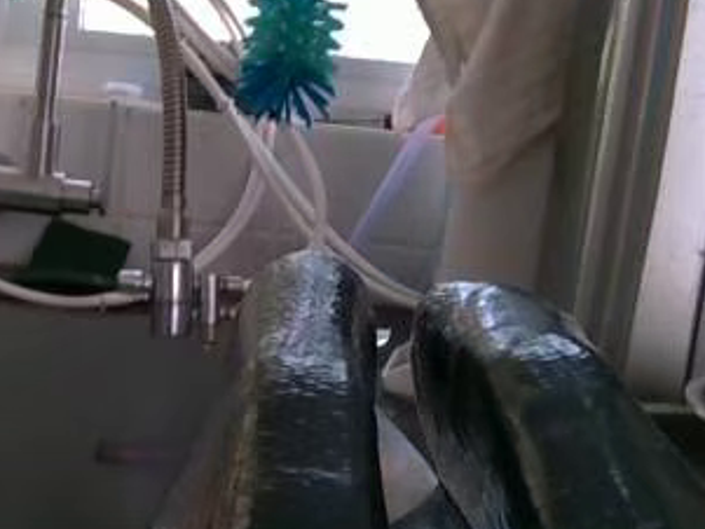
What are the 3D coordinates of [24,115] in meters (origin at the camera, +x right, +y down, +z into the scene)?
(-0.228, -0.104, 0.635)

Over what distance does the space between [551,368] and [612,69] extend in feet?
1.310

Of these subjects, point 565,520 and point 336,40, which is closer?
point 565,520

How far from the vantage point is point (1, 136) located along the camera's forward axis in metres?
0.637

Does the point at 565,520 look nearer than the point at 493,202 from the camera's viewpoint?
Yes

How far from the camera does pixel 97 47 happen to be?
2.195 feet

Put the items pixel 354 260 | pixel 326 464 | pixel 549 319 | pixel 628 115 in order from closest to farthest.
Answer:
pixel 326 464 → pixel 549 319 → pixel 628 115 → pixel 354 260

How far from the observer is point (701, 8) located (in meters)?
0.423

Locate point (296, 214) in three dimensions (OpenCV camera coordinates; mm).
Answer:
(-36, -31, 584)

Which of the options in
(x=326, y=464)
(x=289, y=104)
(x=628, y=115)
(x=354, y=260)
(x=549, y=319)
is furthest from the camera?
(x=354, y=260)

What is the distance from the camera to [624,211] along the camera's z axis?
17.37 inches

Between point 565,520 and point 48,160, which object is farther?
point 48,160

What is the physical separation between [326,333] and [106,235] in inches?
23.80

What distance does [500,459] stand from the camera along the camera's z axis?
7.1cm

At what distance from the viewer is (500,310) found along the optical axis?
0.290 feet

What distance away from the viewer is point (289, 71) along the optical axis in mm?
513

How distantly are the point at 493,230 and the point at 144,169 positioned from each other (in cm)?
24.8

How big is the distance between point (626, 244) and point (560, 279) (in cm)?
4.4

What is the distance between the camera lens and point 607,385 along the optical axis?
0.247 feet

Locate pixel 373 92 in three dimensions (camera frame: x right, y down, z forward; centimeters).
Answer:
(1.5, -13.7, 75.4)

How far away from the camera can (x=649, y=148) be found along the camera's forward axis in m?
0.434

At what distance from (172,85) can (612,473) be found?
469 mm

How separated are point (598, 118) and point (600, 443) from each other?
40.7 centimetres
